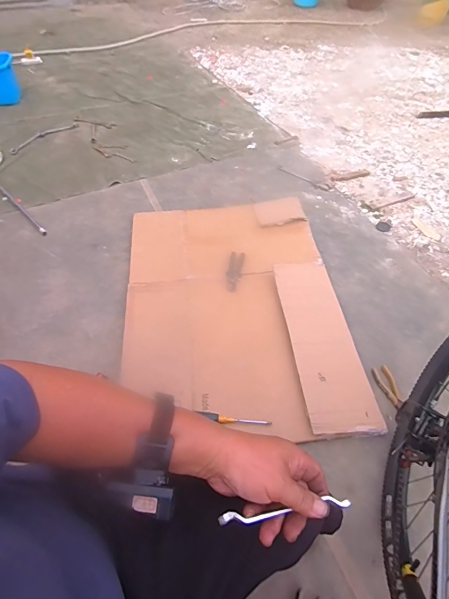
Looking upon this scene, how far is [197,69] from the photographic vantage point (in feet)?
7.570

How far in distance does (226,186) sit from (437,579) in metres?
1.431

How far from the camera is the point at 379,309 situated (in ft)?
3.659

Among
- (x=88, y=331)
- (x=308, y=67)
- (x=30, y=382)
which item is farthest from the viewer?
(x=308, y=67)

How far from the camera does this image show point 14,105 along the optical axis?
198.8 cm

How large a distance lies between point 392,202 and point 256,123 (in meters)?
0.874

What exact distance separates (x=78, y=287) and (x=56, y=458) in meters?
0.981

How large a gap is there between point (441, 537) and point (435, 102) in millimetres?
2418

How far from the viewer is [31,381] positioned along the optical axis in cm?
30.3

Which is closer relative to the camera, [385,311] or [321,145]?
[385,311]

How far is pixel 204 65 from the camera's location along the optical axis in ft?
7.740

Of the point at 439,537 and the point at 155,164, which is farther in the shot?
the point at 155,164

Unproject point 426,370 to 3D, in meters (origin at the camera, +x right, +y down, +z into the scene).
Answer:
(0.502, 0.176, 0.828)

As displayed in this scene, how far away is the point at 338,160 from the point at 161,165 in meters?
0.883

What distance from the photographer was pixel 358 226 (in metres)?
1.379

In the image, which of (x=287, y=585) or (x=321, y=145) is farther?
(x=321, y=145)

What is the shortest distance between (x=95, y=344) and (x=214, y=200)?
0.810 m

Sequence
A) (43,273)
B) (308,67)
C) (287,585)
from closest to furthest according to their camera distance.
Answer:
1. (287,585)
2. (43,273)
3. (308,67)

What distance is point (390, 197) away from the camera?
1.488 m

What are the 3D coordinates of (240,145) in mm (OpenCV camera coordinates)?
(81, -791, 1721)

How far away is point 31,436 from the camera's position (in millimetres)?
283

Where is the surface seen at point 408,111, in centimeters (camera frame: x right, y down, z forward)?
(109.5, -111.4, 198.4)

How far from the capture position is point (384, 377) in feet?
3.113
